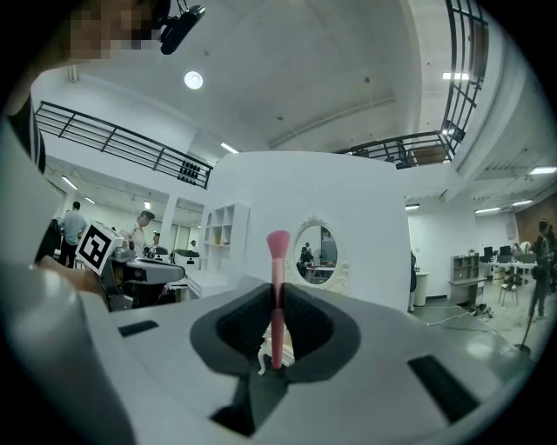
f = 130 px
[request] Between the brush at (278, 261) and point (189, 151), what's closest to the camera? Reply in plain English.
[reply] Closer: the brush at (278, 261)
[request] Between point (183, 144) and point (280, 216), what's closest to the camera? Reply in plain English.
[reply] Closer: point (280, 216)
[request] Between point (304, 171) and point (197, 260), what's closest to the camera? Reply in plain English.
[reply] Closer: point (304, 171)
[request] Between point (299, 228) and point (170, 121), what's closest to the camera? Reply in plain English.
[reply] Closer: point (299, 228)
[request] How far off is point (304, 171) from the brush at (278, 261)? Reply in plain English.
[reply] My estimate is 5.1 ft.
